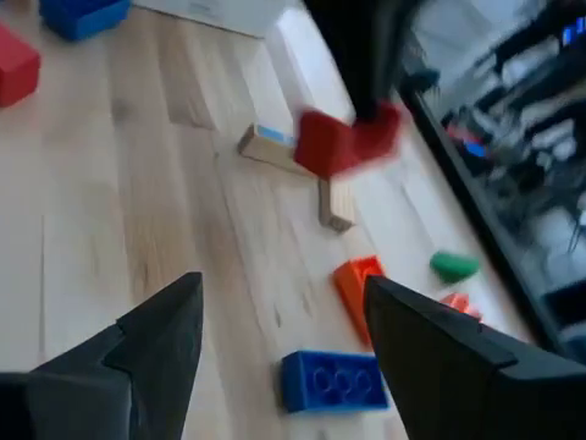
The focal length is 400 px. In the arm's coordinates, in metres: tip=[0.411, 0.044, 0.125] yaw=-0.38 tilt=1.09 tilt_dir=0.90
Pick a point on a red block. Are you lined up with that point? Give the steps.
Red block: pixel (337, 147)
Spot straight below the gripper: (149, 393)
Offset right in the picture ≈ 0.044 m
Offset up in the picture ≈ 0.096 m
Picture right, in the arm's axes = (cos(yaw), sin(yaw)) = (cos(-0.38), sin(-0.38)) = (0.929, -0.371)
Picture up, in the arm's axes = (-sin(yaw), cos(yaw)) = (0.371, 0.929)
Move = offset right * picture right + offset up * picture up = 0.044 * (0.929, -0.371) + 0.096 * (0.371, 0.929) = (0.076, 0.073) m
Goal = tip + move = (0.411, 0.044) + (0.076, 0.073) = (0.487, 0.117) m
Length of the move = sqrt(0.076^2 + 0.073^2) = 0.105 m
Lined up (within 0.02 m)? 0.105 >= 0.02, so no
